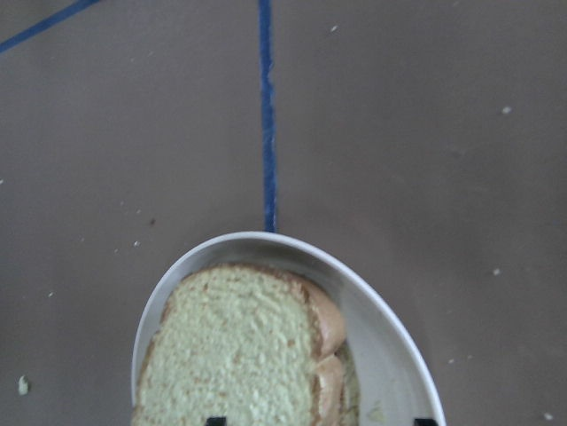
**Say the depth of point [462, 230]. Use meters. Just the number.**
0.200

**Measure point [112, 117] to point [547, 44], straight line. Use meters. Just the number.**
0.298

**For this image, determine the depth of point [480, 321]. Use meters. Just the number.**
0.196

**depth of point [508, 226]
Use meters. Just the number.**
0.190

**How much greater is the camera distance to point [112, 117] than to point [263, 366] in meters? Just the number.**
0.131

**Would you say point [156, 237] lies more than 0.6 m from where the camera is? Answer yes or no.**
No.

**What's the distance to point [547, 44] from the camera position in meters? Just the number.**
0.181

